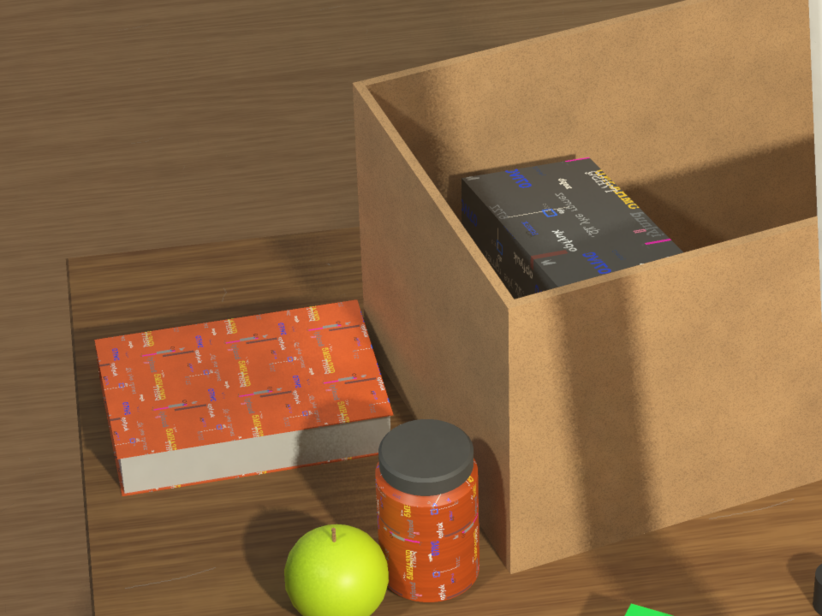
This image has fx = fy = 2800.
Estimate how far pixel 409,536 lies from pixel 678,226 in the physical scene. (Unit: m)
0.40 m
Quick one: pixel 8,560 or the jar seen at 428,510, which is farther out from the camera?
pixel 8,560
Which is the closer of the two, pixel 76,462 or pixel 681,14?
pixel 681,14
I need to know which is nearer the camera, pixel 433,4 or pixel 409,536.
pixel 409,536
